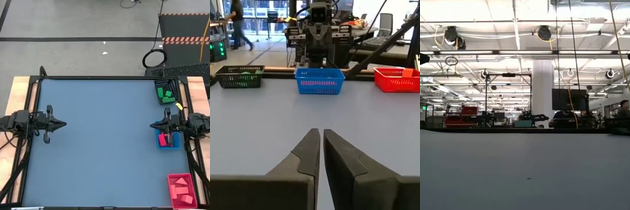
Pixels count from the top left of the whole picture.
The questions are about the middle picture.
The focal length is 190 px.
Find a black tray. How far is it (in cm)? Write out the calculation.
Location: (240, 75)
Edge pixels: (216, 76), (261, 76)
Apparent size = 261 - 216 = 45 px
Physical size ~ 14.2 cm
Depth = focal length * physical size / apparent size = 190 * 14.2 / 45 = 60.0 cm
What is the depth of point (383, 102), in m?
0.550
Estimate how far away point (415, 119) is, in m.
0.458
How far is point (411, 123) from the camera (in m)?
0.443
